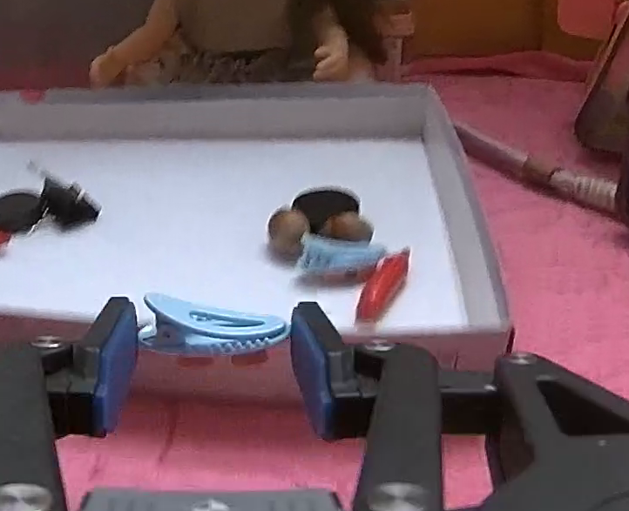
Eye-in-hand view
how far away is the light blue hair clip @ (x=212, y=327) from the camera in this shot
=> 14.7 centimetres
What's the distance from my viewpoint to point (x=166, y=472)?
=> 19.9 centimetres
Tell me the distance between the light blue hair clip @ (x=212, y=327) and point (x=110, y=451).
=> 8.8 centimetres
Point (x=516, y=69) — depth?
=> 51.0 centimetres
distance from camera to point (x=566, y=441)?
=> 7.1 centimetres
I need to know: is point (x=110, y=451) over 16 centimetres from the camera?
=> yes
